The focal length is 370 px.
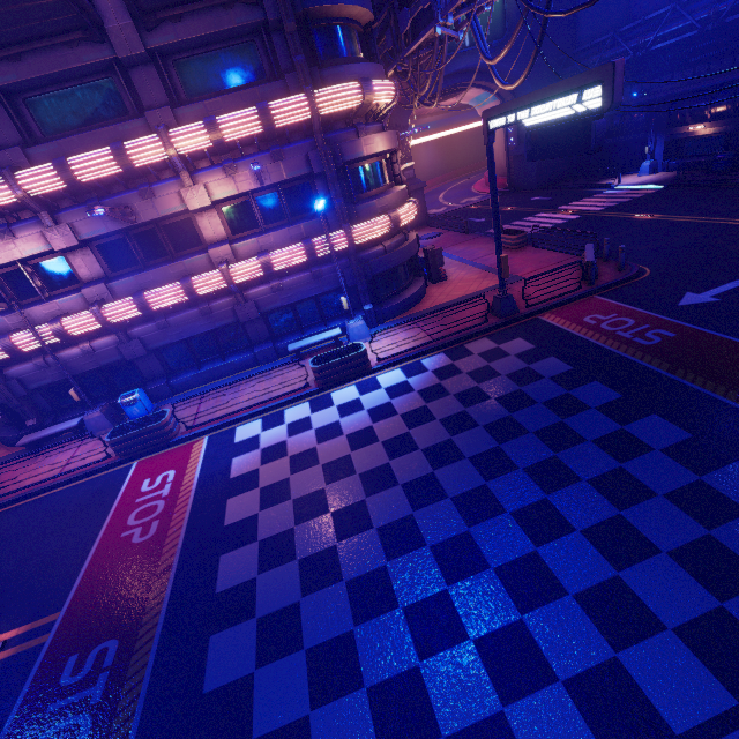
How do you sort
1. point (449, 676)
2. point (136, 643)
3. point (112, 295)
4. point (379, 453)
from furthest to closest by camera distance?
1. point (112, 295)
2. point (379, 453)
3. point (136, 643)
4. point (449, 676)

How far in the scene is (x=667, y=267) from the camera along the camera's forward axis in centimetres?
1567

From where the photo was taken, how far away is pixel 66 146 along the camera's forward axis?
12.5m

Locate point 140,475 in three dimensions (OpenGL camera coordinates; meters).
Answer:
(-7.75, -3.57, -12.49)

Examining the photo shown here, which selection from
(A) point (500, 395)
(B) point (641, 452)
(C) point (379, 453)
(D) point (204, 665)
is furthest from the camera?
(A) point (500, 395)

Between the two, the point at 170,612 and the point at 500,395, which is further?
the point at 500,395

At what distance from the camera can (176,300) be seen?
14734 millimetres

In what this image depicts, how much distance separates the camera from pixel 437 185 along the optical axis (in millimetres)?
70688

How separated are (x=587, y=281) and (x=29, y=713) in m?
20.9

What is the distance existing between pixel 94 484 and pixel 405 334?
12.9 meters

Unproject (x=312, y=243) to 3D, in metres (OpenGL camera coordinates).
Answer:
(-2.31, 5.10, -14.91)

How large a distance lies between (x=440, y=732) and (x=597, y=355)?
34.6ft

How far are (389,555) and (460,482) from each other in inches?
94.1

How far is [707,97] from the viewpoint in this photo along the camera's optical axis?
26219 mm

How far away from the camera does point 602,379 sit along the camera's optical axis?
1061 cm

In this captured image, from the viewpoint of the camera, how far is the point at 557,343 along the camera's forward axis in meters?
12.8

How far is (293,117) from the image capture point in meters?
13.1

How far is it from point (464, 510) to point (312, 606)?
363 cm

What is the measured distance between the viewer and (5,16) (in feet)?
33.0

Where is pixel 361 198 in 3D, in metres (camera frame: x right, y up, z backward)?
(-0.33, 7.46, -16.08)

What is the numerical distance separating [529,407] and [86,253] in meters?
16.9

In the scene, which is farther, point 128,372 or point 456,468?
point 128,372

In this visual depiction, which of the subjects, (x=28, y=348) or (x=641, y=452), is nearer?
(x=641, y=452)
